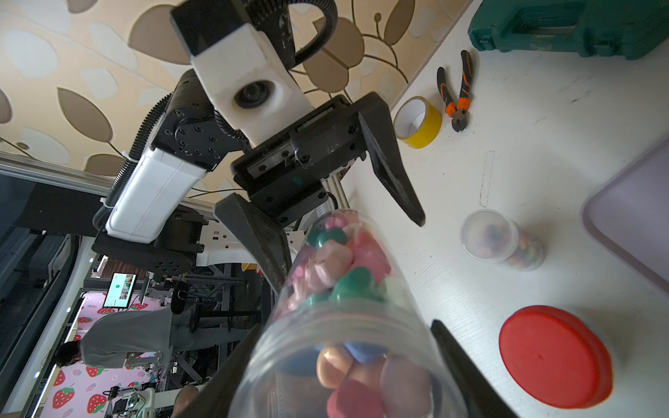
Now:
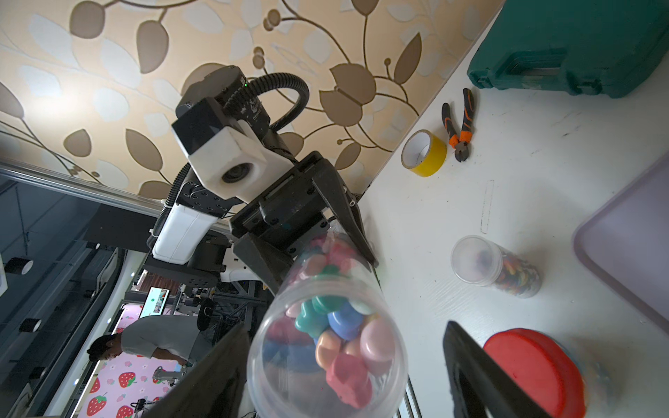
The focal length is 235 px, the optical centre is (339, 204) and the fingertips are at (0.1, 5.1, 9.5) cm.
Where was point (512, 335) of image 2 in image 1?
[536, 314]
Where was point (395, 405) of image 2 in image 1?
out of view
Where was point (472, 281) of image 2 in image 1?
[483, 257]
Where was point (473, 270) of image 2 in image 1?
[481, 245]
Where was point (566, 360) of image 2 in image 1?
[595, 337]
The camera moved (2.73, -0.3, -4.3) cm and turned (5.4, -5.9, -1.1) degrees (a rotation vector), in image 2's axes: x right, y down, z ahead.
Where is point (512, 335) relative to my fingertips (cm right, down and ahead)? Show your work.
In image 1: (536, 314)
Lens distortion: small
Without the rotation = (536, 314) rotated by (-5.4, 5.9, 1.1) degrees = (592, 361)
Disparity in x = 592 - 512 = 80 px
Pixels from centre = 592 - 339 = 253 px
Depth = (focal length × move right - pixels from centre × move ahead) / disparity = (235 × 2.73 - 253 × (-4.3)) / 80 = (641.55 - (-1087.9)) / 80 = 1729.45 / 80 = 21.6 cm
Right of the camera ≈ 15.9 cm
Down from the camera ≈ 11.3 cm
From the fingertips = (right, down, depth) - fingertips = (15.9, 11.3, 21.6) - (0.1, 5.1, 9.5) = (15.8, 6.2, 12.1) cm
Would closing now pinch that exact spot? no
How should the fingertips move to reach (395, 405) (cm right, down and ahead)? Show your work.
In image 1: out of view, so can't triangulate
Depth by eye ≈ 9.2 cm
Right of the camera ≈ 2.2 cm
Down from the camera ≈ 7.4 cm
From the fingertips = (right, down, depth) - fingertips = (2.2, 7.4, 9.2) - (0.1, 5.1, 9.5) = (2.1, 2.3, -0.3) cm
Would closing now pinch that exact spot? no
